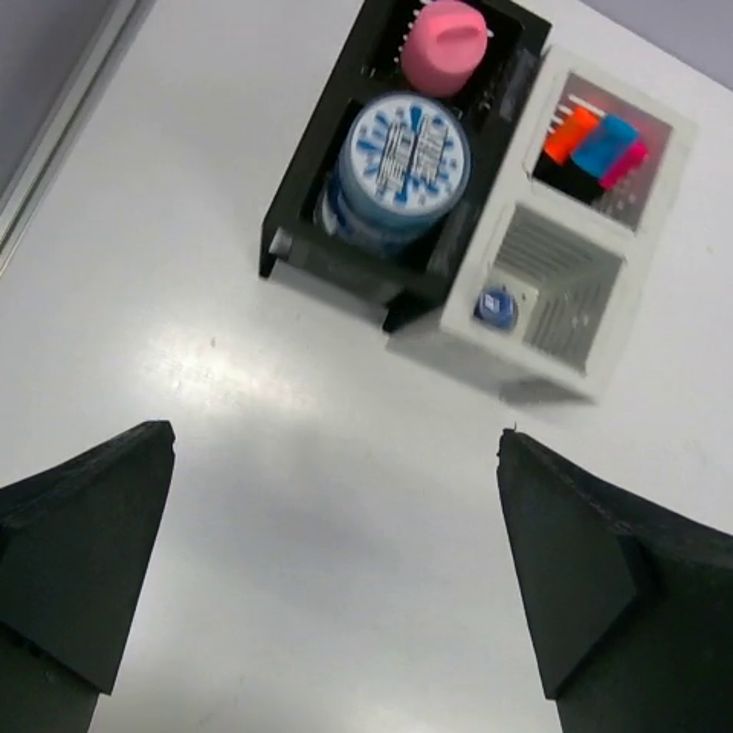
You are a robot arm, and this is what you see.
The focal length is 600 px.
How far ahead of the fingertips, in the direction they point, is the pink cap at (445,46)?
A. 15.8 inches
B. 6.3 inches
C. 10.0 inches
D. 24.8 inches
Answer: C
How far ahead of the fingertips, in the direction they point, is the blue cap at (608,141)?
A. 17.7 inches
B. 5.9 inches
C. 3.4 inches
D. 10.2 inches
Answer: D
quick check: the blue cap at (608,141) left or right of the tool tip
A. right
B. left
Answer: A
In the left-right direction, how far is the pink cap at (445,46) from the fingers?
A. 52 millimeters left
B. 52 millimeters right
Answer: B
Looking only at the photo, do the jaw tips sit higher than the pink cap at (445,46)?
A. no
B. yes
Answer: A
